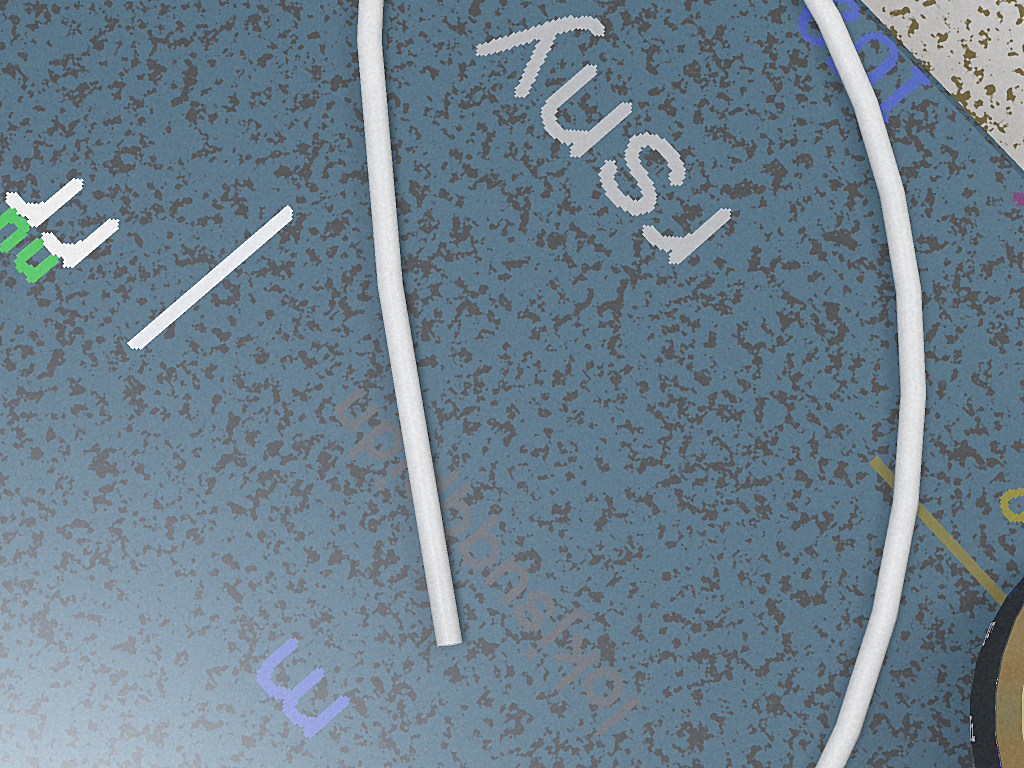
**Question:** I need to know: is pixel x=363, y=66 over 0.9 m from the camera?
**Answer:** No.

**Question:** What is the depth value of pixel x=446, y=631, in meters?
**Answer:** Approx. 0.488 m.

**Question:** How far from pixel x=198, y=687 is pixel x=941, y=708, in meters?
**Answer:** Approx. 0.150 m.

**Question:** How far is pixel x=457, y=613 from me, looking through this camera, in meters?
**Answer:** Approx. 0.491 m.

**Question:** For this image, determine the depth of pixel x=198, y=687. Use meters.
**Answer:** Approx. 0.491 m.

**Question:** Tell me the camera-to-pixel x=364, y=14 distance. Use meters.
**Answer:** Approx. 0.509 m.

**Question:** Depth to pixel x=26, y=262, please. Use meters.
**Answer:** Approx. 0.505 m.

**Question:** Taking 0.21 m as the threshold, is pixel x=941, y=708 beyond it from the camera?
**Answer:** Yes.

